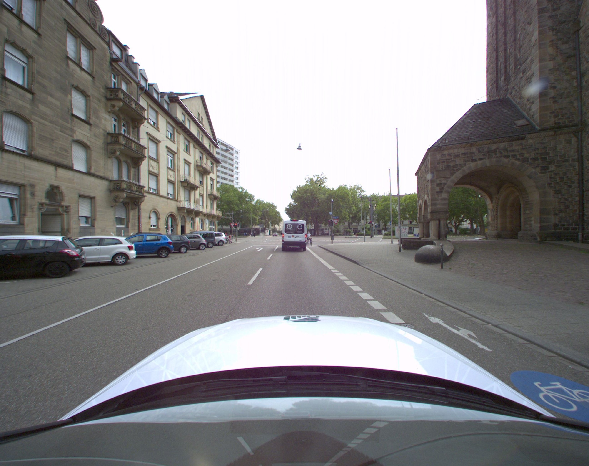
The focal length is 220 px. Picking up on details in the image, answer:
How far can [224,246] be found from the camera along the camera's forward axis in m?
26.6

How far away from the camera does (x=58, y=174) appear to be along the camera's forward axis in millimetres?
13692

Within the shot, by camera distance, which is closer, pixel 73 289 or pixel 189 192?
pixel 73 289

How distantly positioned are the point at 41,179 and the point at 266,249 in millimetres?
14781

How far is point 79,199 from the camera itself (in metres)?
15.3

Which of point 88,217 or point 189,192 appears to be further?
point 189,192

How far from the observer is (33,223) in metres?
12.3

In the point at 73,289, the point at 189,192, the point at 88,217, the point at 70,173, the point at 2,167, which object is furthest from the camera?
the point at 189,192

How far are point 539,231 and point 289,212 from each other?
62819 millimetres

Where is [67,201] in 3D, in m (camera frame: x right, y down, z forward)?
(-14.91, -1.90, 14.19)

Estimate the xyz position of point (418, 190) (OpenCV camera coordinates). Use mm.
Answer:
(10965, -3752, 20143)

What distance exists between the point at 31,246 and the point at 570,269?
1803 cm

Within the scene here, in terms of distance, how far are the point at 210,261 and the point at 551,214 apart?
19.4m

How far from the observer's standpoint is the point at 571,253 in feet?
30.4

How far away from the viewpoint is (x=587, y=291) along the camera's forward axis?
4900 millimetres

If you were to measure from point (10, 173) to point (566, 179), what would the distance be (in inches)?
1166

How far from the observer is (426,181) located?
16.4m

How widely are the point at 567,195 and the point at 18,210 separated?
30105mm

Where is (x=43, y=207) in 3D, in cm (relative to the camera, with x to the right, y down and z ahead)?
(-1489, -140, 1288)

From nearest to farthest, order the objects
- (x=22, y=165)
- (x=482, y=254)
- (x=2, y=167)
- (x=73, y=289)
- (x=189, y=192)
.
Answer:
(x=73, y=289) → (x=482, y=254) → (x=2, y=167) → (x=22, y=165) → (x=189, y=192)

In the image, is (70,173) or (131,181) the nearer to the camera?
(70,173)

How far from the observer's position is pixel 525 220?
14.0 m

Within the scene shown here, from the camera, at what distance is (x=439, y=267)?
28.1 ft
